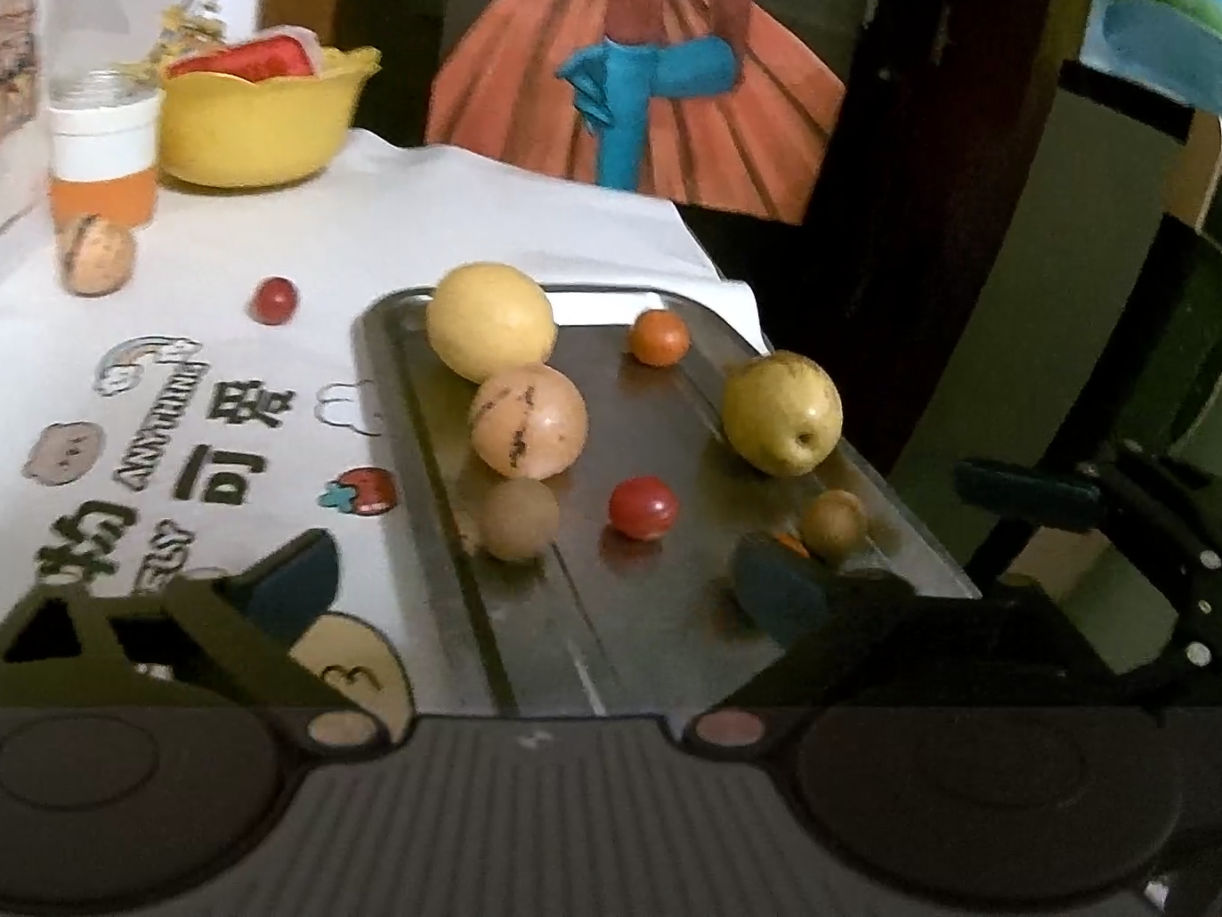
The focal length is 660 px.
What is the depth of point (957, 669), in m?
0.061
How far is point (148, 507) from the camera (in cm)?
20.5
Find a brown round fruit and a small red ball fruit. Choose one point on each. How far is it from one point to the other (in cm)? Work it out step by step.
Brown round fruit: at (528, 412), depth ≈ 24.3 cm
Small red ball fruit: at (642, 505), depth ≈ 23.3 cm
Difference across the image ≈ 5.3 cm
Depth difference = 24.3 - 23.3 = 1.0 cm
Straight-line distance = sqrt(difference across the image^2 + depth difference^2) = sqrt(5.3^2 + 1.0^2) = 5.4 cm
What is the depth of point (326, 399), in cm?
28.0
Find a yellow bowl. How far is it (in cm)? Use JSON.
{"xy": [226, 131], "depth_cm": 40.8}
